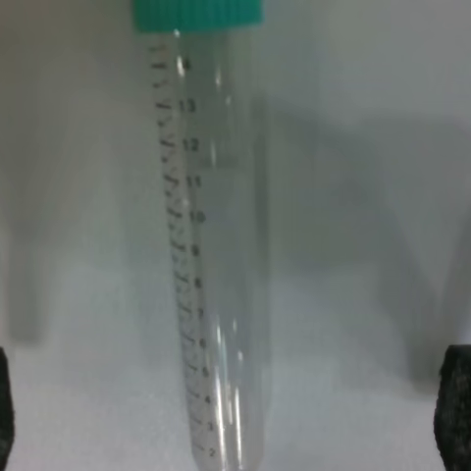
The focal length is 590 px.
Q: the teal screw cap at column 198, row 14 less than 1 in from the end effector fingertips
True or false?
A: false
